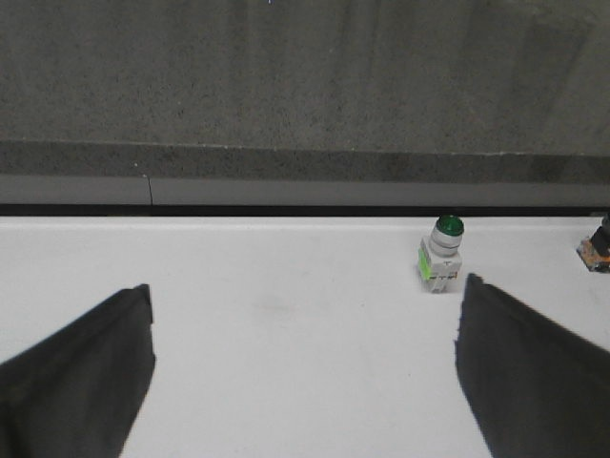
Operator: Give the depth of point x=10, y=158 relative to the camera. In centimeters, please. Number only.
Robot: 44
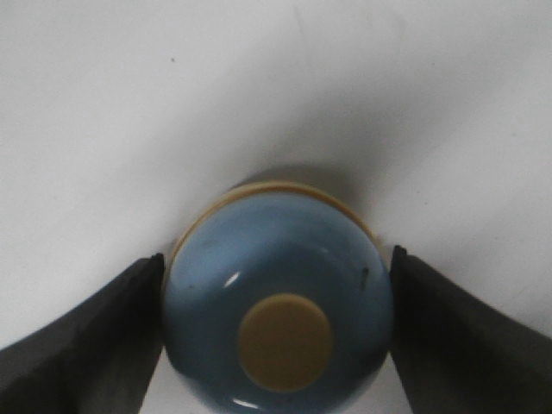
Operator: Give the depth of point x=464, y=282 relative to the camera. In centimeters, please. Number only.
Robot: 14
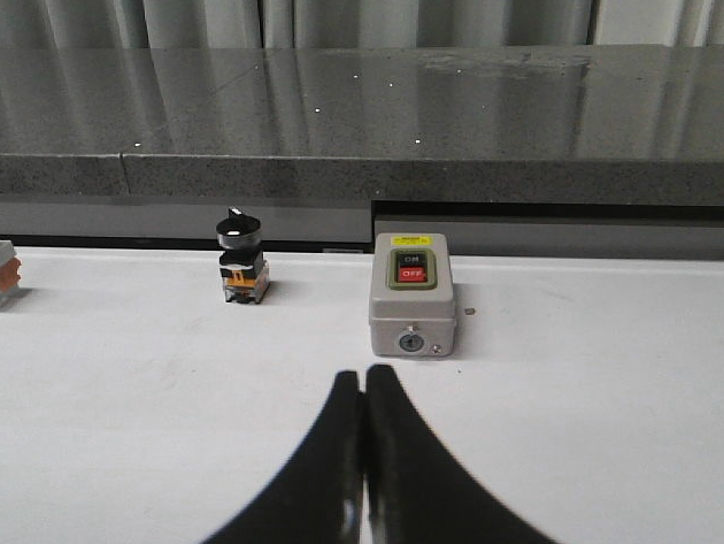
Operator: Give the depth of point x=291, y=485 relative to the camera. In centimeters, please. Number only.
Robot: 7
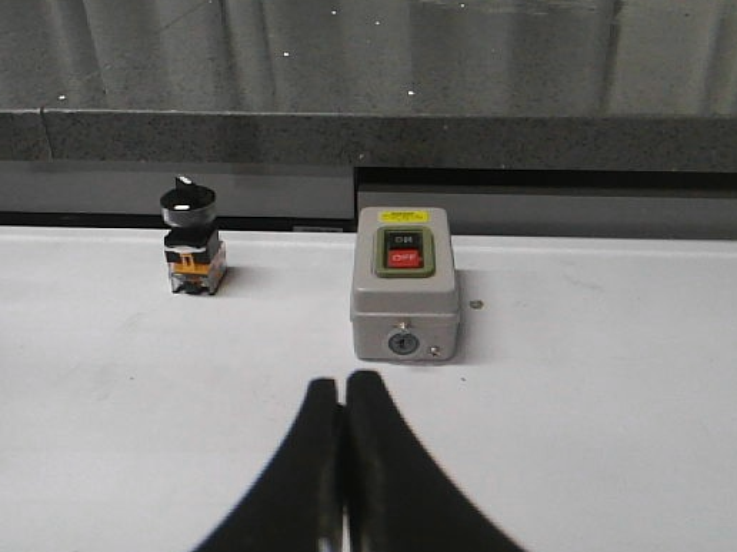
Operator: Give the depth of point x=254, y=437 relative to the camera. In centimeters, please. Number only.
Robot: 35
